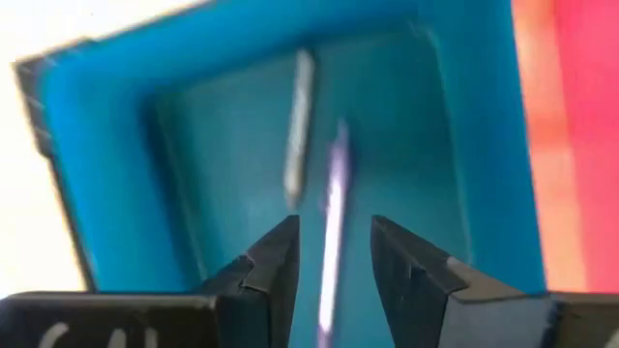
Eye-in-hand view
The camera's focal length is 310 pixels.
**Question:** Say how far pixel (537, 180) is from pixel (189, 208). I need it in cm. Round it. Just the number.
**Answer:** 20

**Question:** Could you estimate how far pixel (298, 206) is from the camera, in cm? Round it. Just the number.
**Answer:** 19

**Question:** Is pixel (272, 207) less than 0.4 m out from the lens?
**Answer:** yes

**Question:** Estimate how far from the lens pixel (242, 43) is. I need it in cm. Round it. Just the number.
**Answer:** 16

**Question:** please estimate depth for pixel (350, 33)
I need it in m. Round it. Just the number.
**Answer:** 0.16

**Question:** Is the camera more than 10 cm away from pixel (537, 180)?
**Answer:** yes

